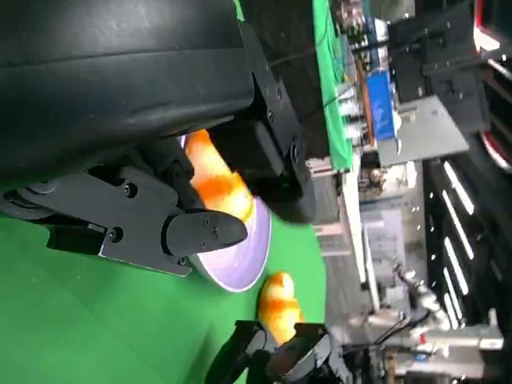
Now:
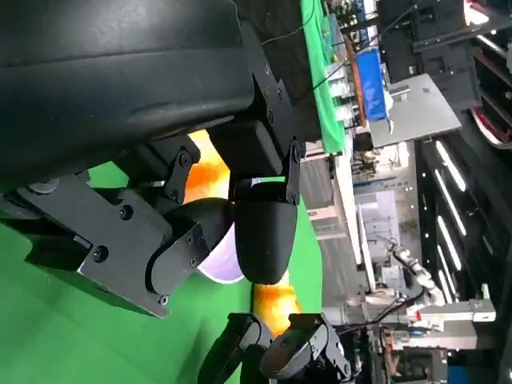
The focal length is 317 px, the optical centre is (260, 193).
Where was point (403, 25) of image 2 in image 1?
[413, 48]
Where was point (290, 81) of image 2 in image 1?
[301, 99]
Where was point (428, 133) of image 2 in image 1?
[435, 153]
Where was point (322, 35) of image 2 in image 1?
[334, 55]
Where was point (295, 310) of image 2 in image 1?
[299, 321]
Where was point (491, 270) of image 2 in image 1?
[499, 295]
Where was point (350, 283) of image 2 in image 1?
[353, 302]
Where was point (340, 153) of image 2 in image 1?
[347, 170]
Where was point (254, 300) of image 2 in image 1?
[259, 313]
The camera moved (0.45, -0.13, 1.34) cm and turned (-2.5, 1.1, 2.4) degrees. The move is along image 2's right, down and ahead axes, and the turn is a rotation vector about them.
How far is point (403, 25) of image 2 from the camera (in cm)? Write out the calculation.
In image 1: (413, 48)
Lens distortion: small
Corrected for the turn = (413, 48) rotated by (2.5, -1.1, -2.4) degrees = (402, 26)
Disparity in x = 402 - 403 = -1 px, too small to triangulate
Depth by eye ≈ 216.2 cm
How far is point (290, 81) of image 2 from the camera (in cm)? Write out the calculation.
In image 1: (301, 99)
Lens distortion: small
Corrected for the turn = (301, 99) rotated by (2.5, -1.1, -2.4) degrees = (291, 82)
Disparity in x = 291 - 290 = 1 px, too small to triangulate
Depth by eye ≈ 99.3 cm
